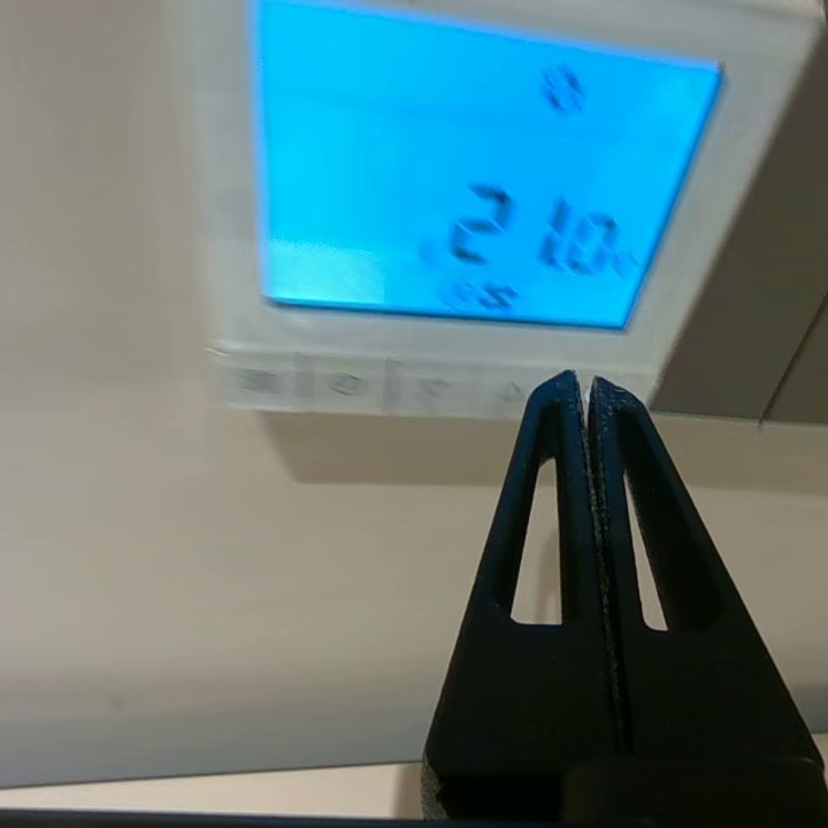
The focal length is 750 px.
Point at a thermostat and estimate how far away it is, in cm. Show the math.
Position in the image: (478, 159)
Edges: (201, 208), (736, 208)
Size in pixels = 736 − 201 = 535 px
Actual size ≈ 8.6 cm
Distance = focal length × actual size / size in pixels = 750 × 8.6 / 535 = 12.1 cm
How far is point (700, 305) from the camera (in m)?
0.144
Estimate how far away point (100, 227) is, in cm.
13.1
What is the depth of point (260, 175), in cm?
11.1
